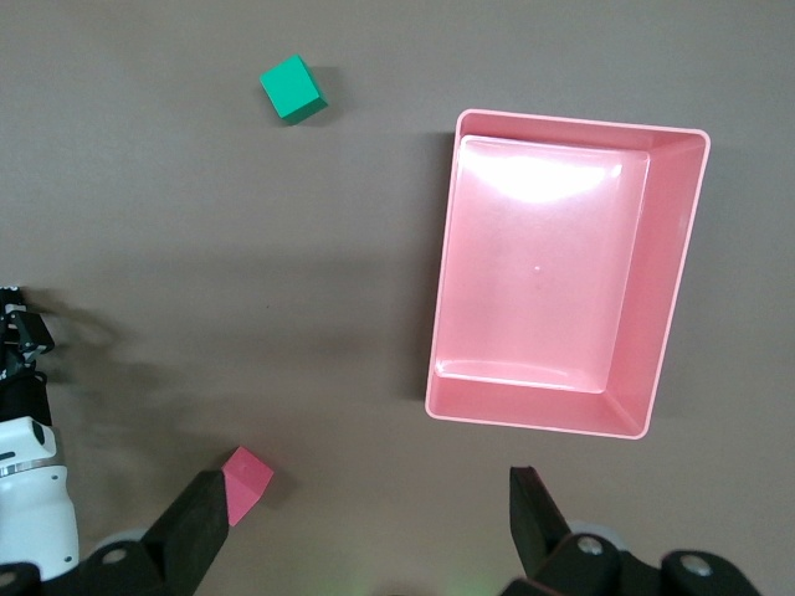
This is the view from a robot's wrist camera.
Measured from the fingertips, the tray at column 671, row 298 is 44.0 cm away.
